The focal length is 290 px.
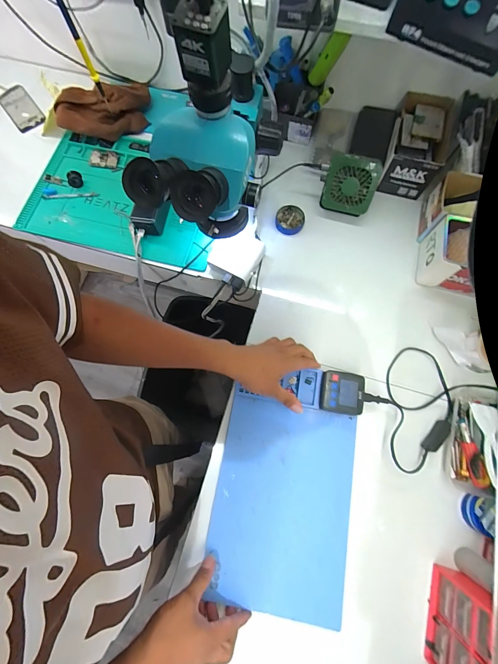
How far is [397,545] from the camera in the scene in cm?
45.7

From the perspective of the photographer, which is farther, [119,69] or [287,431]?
[119,69]

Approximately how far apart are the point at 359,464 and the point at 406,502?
0.288ft

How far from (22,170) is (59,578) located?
4.693 ft

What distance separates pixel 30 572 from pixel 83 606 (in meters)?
0.086

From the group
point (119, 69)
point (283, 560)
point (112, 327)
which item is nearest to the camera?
point (112, 327)

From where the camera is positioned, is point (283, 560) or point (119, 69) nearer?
point (283, 560)

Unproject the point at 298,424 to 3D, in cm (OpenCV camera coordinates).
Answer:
(8.7, 16.3, 50.4)

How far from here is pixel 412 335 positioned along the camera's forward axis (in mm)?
578

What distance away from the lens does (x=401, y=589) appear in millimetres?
442

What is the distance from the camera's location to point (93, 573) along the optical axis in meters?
0.232

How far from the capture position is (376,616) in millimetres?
442

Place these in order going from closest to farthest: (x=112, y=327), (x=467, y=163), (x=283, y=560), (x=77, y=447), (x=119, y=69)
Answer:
(x=77, y=447), (x=112, y=327), (x=283, y=560), (x=467, y=163), (x=119, y=69)

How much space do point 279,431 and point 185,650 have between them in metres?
0.291

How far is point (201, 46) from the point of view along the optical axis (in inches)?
10.43

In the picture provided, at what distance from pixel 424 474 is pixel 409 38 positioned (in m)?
0.610

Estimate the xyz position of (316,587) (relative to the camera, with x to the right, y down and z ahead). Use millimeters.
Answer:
(104, 392, 438)

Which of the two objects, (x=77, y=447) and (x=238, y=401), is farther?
(x=238, y=401)

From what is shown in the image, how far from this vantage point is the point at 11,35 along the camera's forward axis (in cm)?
69.6

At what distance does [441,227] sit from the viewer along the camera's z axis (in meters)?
0.520

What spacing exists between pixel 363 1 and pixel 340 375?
0.524m

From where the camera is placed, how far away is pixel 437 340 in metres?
0.539

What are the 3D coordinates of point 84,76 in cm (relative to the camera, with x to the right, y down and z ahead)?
(-42.9, -66.5, 74.5)
